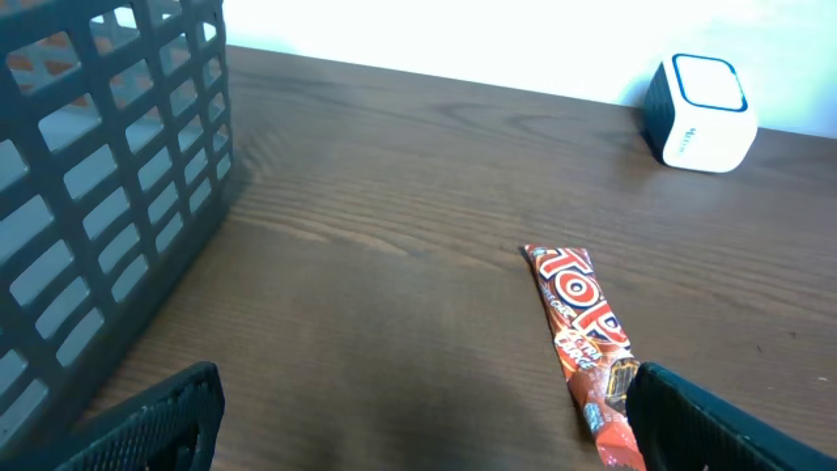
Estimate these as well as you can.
the red-orange snack packet forward separation from the jaw tips along the gripper's axis	12 cm
sideways move to the red-orange snack packet	right: 10 cm
